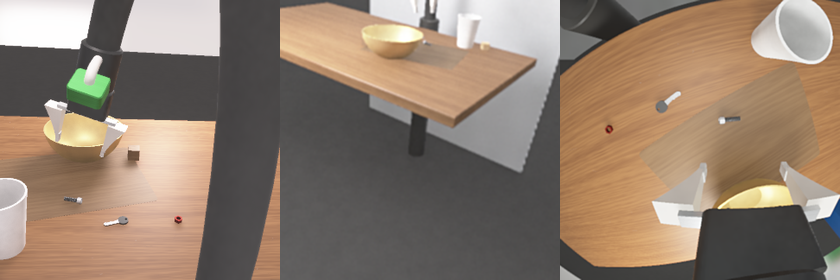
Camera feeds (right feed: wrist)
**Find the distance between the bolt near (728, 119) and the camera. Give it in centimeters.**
Approx. 24.8 cm

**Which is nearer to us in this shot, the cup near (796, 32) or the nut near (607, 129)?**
The cup

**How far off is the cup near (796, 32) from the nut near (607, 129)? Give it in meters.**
Approx. 0.329 m

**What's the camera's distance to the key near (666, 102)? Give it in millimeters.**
Approx. 240 mm

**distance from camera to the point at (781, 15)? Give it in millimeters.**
Approx. 148 mm

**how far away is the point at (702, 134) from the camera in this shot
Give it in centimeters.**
Approx. 26.5 cm

